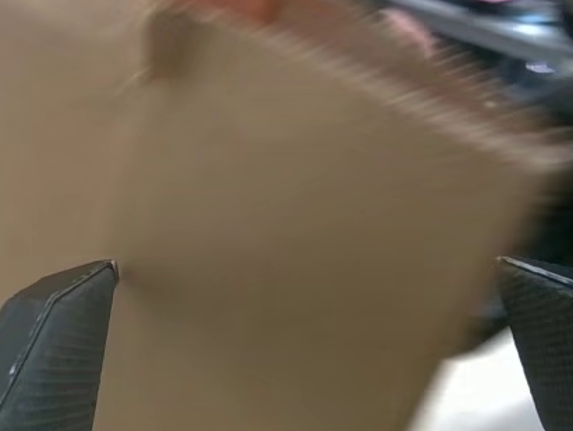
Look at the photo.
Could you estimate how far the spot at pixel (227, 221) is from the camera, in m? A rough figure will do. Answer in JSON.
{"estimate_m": 0.09}
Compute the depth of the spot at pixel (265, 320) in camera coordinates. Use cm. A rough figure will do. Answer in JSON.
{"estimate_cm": 9}
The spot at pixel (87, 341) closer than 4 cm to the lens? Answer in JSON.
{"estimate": false}
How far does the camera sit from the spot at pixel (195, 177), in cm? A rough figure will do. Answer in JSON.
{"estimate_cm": 9}
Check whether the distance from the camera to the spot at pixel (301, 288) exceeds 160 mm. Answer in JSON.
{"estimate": false}
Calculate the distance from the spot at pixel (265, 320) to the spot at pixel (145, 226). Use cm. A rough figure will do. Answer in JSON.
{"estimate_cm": 3}
